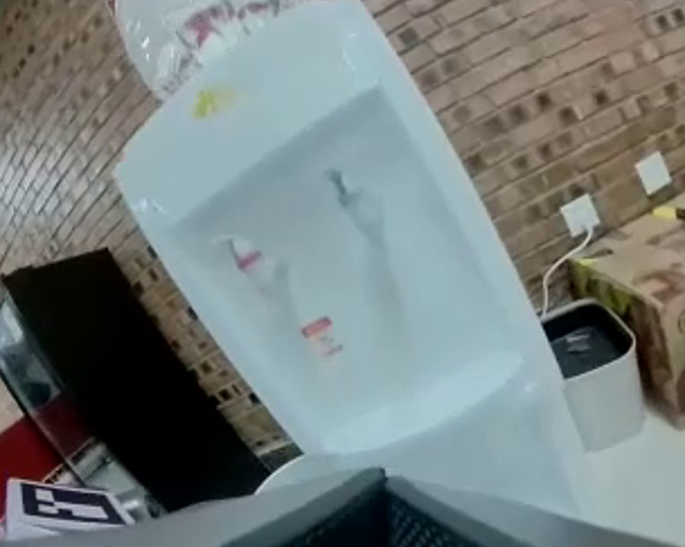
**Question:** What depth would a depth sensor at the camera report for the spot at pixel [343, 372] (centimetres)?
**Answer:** 34.6

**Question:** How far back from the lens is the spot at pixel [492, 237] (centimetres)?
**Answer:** 27.1

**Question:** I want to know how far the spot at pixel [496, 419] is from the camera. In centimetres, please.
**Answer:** 29.8

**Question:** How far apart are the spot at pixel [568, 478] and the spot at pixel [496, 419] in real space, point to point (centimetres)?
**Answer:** 20.6

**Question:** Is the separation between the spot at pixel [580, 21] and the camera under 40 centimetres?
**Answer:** no

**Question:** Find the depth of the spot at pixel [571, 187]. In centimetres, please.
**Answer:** 72.0

